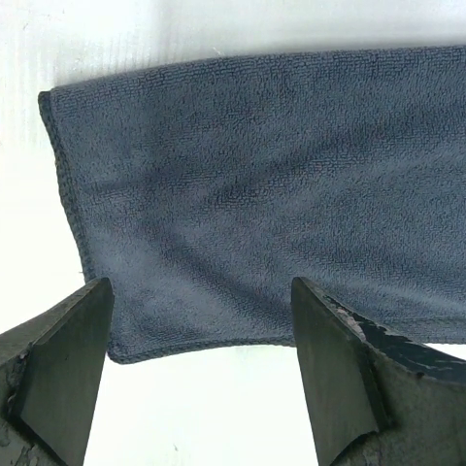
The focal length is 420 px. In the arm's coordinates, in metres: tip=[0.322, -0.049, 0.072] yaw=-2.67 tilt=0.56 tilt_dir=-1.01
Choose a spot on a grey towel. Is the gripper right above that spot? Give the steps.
Grey towel: pixel (391, 174)
Where the gripper would land: (207, 234)
Error right in the image: about 0.083 m
Error up in the image: about 0.031 m
Image right, in the arm's axes = (cos(yaw), sin(yaw)) = (cos(-2.67), sin(-2.67)) = (-0.891, -0.454)
Image up, in the arm's axes = (-sin(yaw), cos(yaw)) = (0.454, -0.891)
Move = error right * image right + error up * image up = 0.083 * (-0.891, -0.454) + 0.031 * (0.454, -0.891) = (-0.060, -0.065) m
Target = tip + move = (0.322, -0.049) + (-0.060, -0.065) = (0.262, -0.114) m
Length of the move = sqrt((-0.060)^2 + (-0.065)^2) = 0.088 m
Lined up (within 0.02 m)? 0.088 >= 0.02, so no
